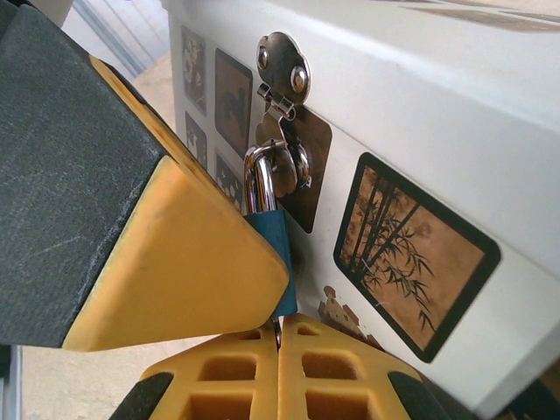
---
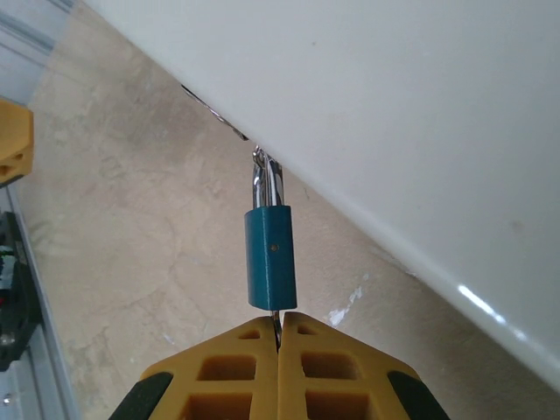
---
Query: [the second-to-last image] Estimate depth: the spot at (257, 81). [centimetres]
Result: around 8.8 cm
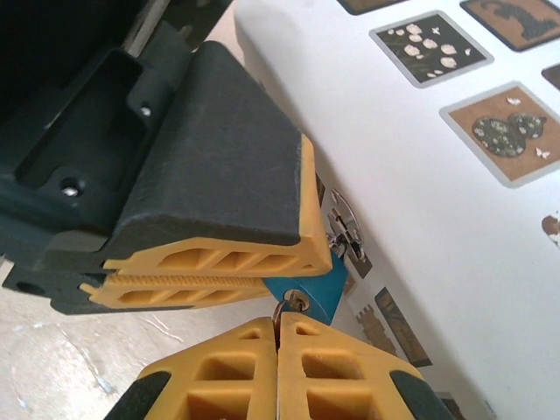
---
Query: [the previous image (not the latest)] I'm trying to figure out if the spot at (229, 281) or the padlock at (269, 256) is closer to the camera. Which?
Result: the padlock at (269, 256)
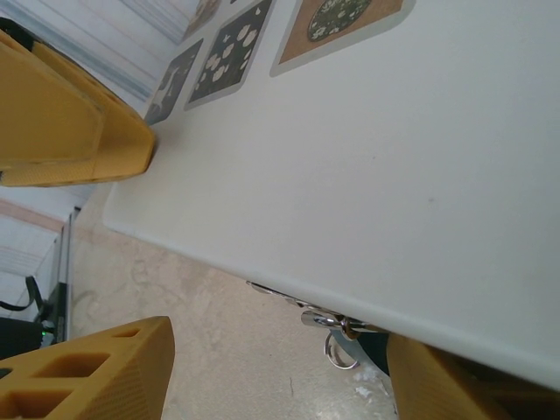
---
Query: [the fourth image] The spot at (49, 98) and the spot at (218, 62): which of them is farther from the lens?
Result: the spot at (218, 62)
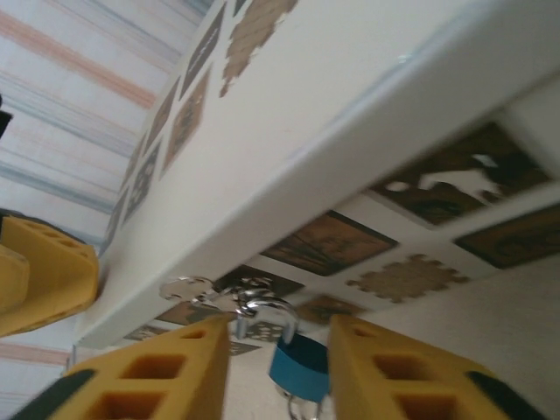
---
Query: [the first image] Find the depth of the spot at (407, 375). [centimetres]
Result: around 6.3 cm
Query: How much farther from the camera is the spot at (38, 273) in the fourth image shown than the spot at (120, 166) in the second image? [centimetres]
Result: 36.0 cm
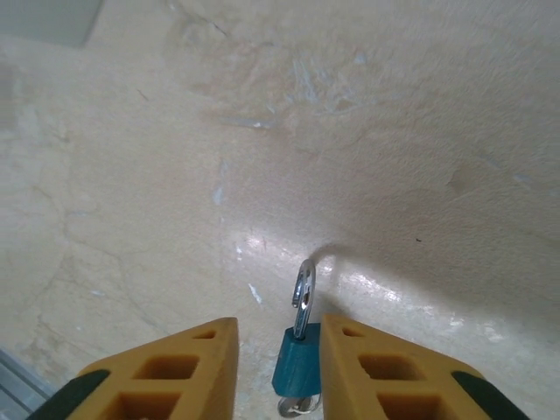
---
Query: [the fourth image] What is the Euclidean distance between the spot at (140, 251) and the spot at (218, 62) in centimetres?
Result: around 25.3 cm
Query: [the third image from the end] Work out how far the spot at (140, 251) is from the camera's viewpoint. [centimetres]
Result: around 32.3 cm
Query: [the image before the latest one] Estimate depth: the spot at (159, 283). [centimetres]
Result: around 9.5 cm
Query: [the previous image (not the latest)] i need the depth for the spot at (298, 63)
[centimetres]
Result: around 6.7 cm
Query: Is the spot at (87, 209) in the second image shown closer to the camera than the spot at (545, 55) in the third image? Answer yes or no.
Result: no
